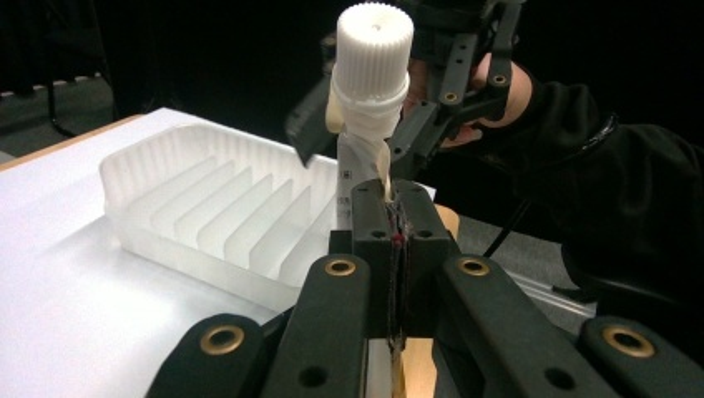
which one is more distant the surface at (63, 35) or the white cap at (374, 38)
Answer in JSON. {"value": "surface at (63, 35)"}
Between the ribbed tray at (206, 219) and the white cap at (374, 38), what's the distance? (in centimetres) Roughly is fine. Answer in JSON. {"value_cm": 29}
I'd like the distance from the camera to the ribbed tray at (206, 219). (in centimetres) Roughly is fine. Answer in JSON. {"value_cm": 33}
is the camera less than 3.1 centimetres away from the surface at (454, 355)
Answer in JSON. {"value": false}
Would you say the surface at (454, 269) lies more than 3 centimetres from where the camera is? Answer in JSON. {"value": true}
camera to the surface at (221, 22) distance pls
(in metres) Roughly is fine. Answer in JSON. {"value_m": 1.20}
